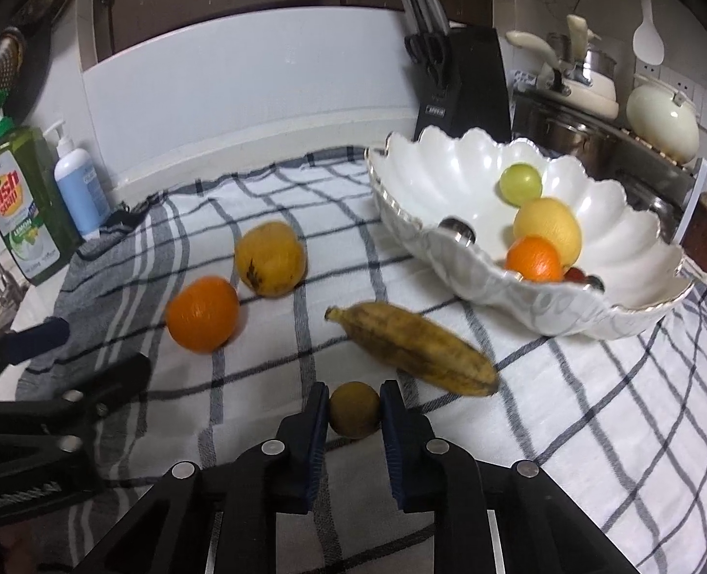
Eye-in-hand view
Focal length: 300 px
Camera-to-point (431, 455) range (mm)?
Its depth is about 68 millimeters.
Given 300 millimeters, is point (250, 359) nearer the camera than that? Yes or no?
Yes.
Need depth of point (371, 380) from the camera. Report lengths in mm.
I'd say 153 millimeters.
